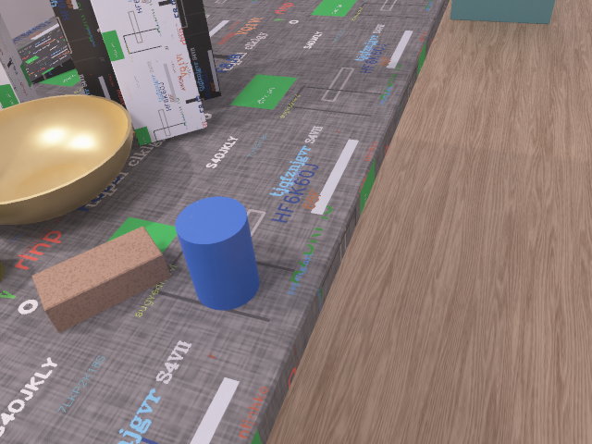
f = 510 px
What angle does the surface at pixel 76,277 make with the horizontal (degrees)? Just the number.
0
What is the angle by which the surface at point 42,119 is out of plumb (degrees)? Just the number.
26
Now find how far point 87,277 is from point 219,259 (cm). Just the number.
9.6
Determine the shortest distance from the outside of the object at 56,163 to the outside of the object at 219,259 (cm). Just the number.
10.5
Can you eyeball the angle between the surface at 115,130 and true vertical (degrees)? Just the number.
36
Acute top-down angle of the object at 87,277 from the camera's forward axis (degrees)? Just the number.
61
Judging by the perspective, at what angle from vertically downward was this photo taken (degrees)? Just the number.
49
